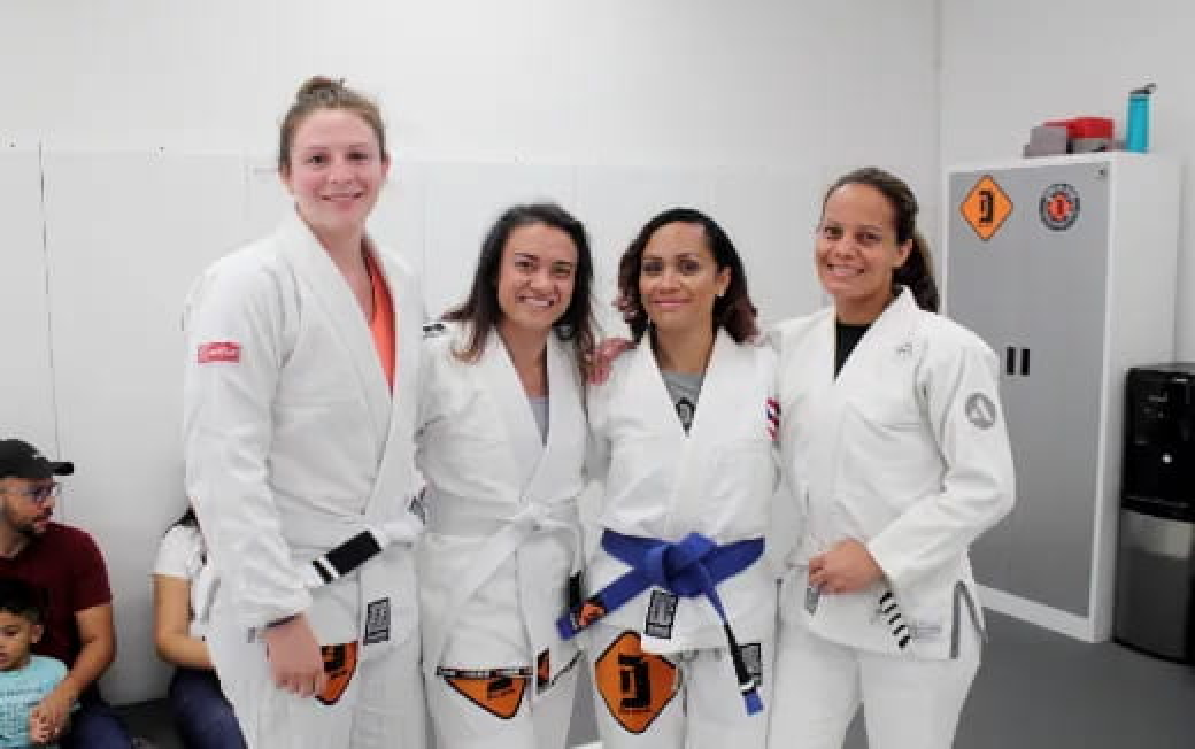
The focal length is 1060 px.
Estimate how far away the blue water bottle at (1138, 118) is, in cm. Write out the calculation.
Edges: (1144, 84), (1138, 153)
True size ≈ 26.6 cm
Size in pixels = sqrt((1144 - 1138)^2 + (153 - 84)^2) = 69 px
Distance from the camera = focal length * true size / size in pixels = 1060 * 26.6 / 69 = 408.6 cm
